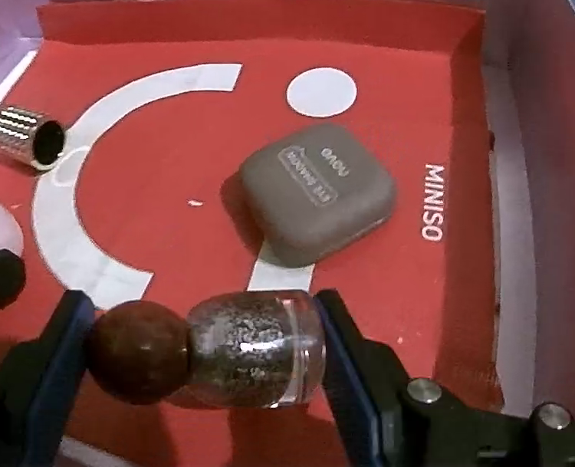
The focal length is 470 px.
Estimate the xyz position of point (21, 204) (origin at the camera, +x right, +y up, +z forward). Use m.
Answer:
(-0.117, 0.011, 0.185)

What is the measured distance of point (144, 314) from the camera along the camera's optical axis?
104 mm

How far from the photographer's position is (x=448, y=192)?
0.17 metres

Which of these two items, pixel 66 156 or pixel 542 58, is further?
pixel 66 156

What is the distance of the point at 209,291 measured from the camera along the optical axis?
161 millimetres

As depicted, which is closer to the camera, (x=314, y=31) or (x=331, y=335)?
(x=331, y=335)

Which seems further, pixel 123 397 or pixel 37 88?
pixel 37 88

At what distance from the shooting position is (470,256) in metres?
0.16

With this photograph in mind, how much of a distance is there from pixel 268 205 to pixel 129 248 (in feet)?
0.19

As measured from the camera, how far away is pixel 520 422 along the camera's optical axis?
0.08 m

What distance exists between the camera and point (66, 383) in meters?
0.09

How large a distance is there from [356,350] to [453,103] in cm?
14.5

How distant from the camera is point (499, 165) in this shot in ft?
0.59

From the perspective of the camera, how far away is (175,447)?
5.09 inches

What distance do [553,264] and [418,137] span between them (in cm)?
7.8

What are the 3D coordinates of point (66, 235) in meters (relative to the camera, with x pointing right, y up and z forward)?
(-0.088, -0.002, 0.175)

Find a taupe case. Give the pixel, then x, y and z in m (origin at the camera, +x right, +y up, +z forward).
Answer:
(317, 195), at (0.010, 0.013, 0.157)

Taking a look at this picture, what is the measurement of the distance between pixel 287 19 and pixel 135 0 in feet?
0.27

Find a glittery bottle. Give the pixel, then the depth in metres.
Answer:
[260, 350], 0.100 metres
